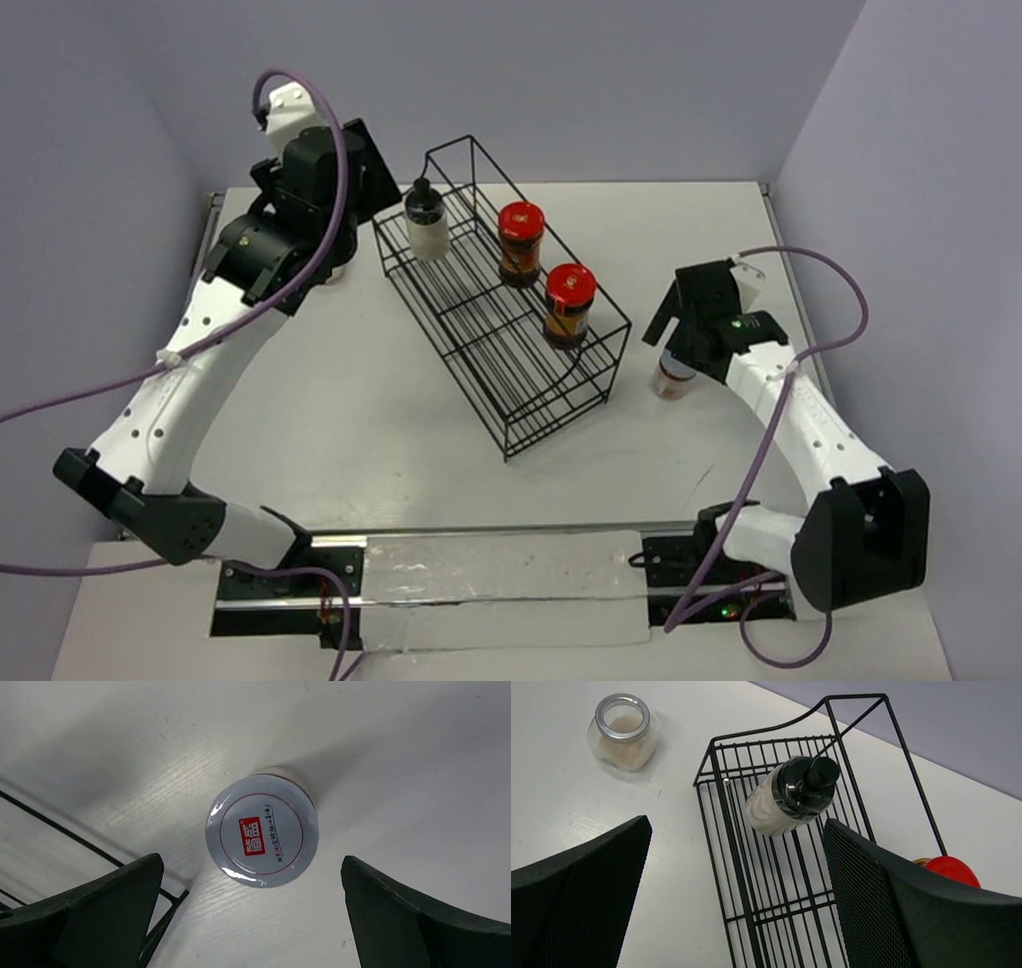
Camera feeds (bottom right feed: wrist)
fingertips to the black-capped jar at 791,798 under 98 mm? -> no
